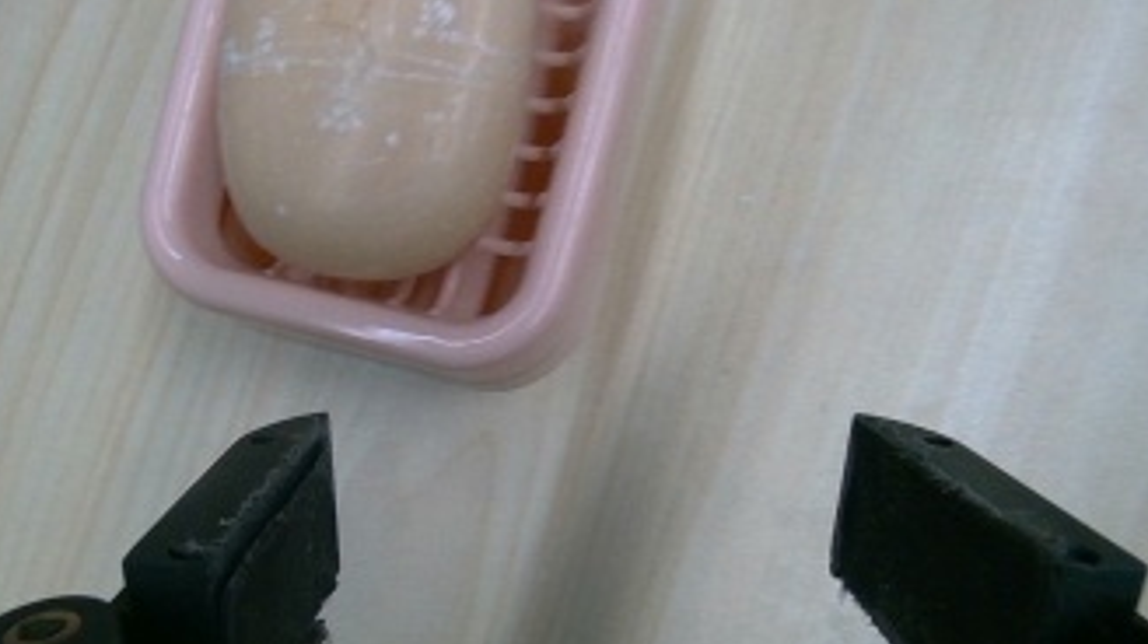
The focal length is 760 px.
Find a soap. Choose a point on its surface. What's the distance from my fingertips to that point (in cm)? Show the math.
Where the fingertips would meet: at (590, 460), depth ~ 11.2 cm
Soap: at (369, 82), depth ~ 12.7 cm
Ahead = object depth - fingertip depth = 12.7 - 11.2 = 1.5 cm
Right of the fingertips ~ -3.6 cm
Down from the fingertips ~ -6.3 cm
Distance = sqrt(ahead**2 + right**2 + down**2) = sqrt(1.5**2 + (-3.6)**2 + (-6.3)**2) = 7.4 cm
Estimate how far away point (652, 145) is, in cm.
16.4
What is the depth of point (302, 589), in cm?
8.5
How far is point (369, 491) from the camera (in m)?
0.17
